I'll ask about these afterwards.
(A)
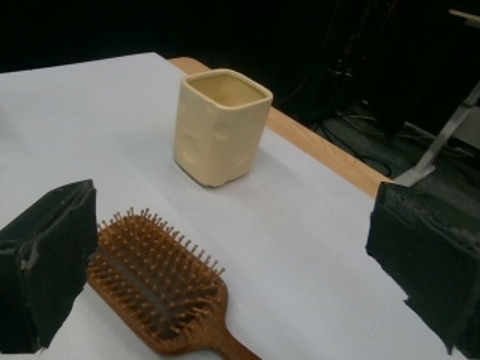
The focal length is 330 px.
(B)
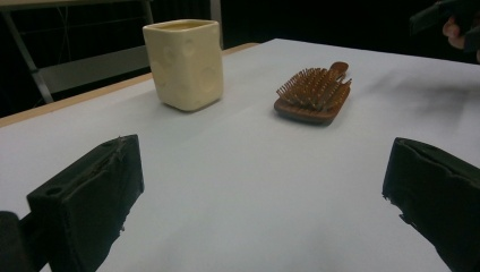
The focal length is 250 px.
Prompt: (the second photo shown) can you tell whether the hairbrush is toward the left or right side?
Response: right

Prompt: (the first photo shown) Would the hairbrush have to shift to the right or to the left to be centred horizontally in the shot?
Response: right

